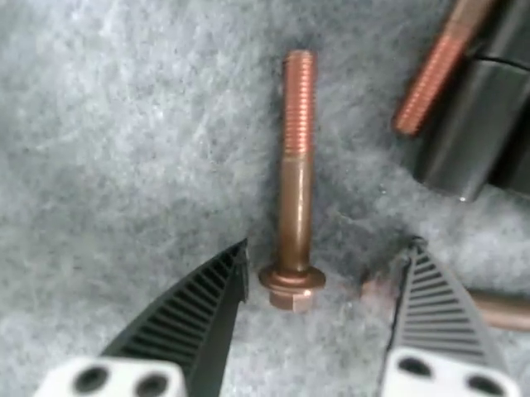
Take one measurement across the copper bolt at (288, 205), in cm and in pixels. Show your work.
Physical size: about 6.0 cm
Edge pixels: (284, 98), (293, 310)
Apparent size = sqrt((293 - 284)^2 + (310 - 98)^2) = 212 px
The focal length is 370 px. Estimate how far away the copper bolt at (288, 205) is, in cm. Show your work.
Depth = focal length * physical size / apparent size = 370 * 6.0 / 212 = 10.5 cm
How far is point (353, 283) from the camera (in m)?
0.121
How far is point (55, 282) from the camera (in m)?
0.131
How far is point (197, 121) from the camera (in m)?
0.111
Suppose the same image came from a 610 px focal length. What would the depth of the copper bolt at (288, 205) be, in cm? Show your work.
Depth = focal length * physical size / apparent size = 610 * 6.0 / 212 = 17.3 cm
